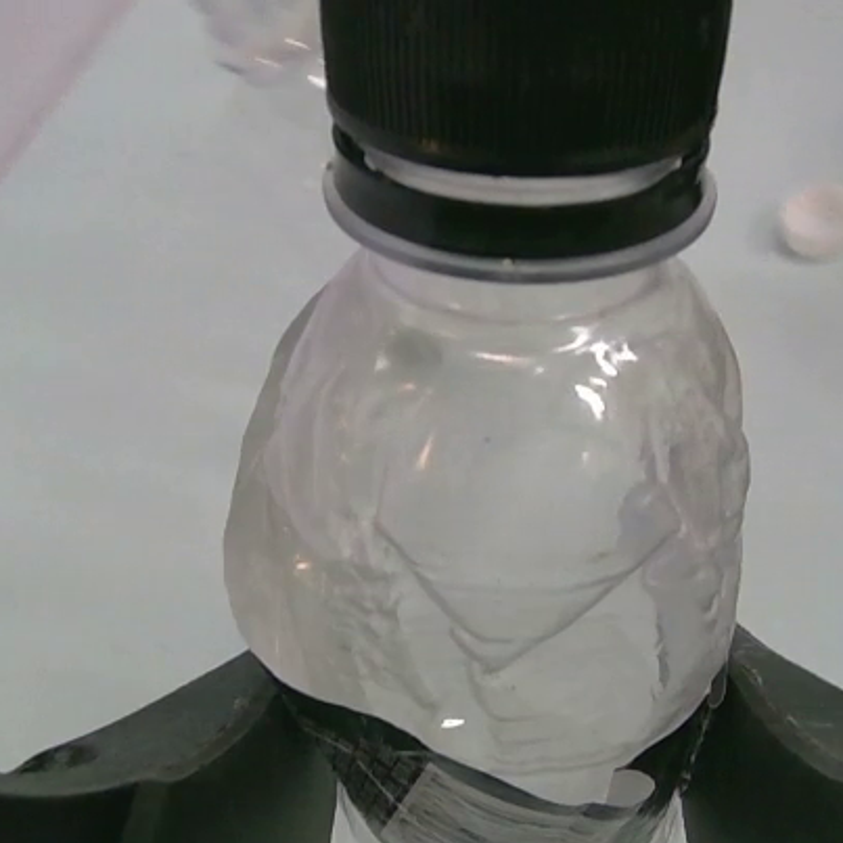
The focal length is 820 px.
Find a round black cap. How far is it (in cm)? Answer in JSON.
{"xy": [538, 88], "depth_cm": 5.6}
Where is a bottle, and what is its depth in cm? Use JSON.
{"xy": [482, 538], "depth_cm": 7.4}
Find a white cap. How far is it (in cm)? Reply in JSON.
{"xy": [816, 214], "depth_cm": 36.9}
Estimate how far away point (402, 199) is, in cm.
6.3
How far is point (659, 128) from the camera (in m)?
0.060
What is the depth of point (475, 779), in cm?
9.1
